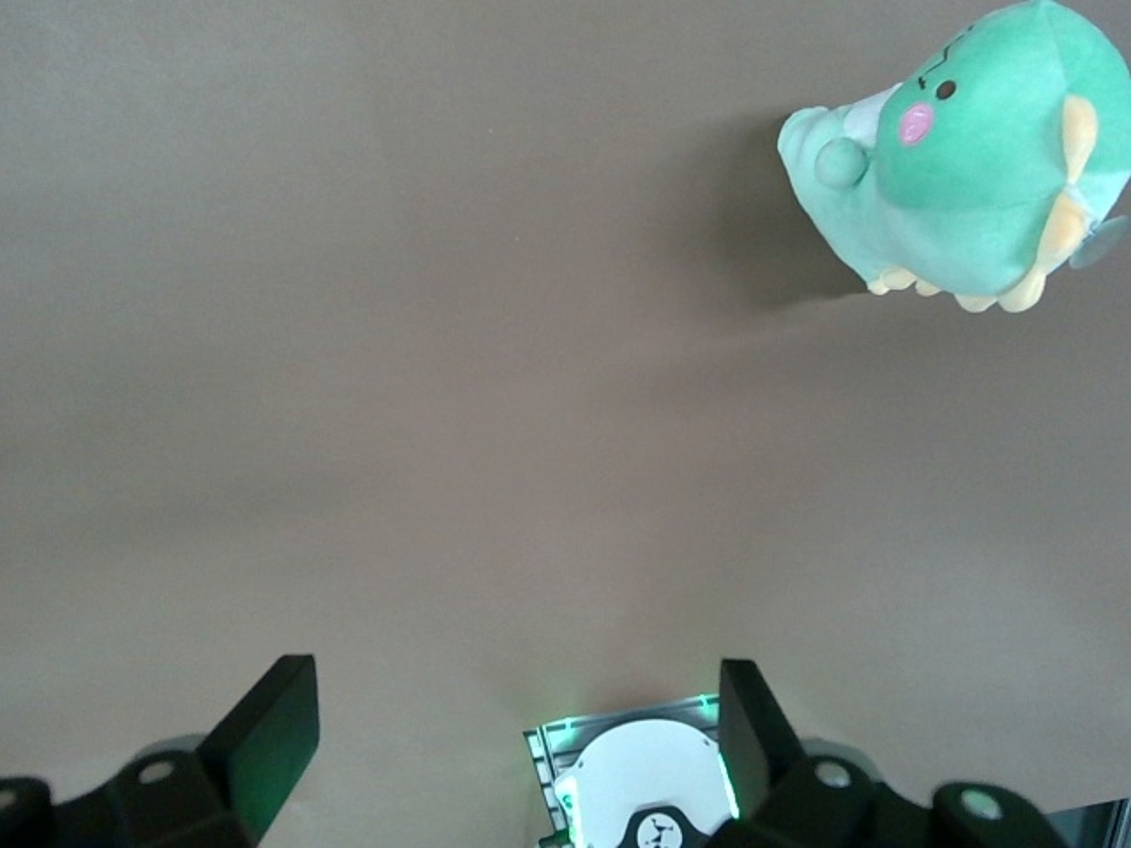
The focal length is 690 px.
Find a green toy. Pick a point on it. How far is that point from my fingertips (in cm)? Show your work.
Where the fingertips would meet: pixel (524, 675), depth ≈ 16.4 cm
Green toy: pixel (972, 177), depth ≈ 29.9 cm
Ahead = object depth − fingertip depth = 29.9 − 16.4 = 13.5 cm
Right of the fingertips ≈ 18.9 cm
Down from the fingertips ≈ -17.0 cm
Distance = √(ahead² + right² + down²) = √(13.5² + 18.9² + (-17.0)²) = 28.8 cm
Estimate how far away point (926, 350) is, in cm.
51.7
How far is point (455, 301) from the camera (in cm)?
47.8
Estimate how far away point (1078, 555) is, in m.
0.611
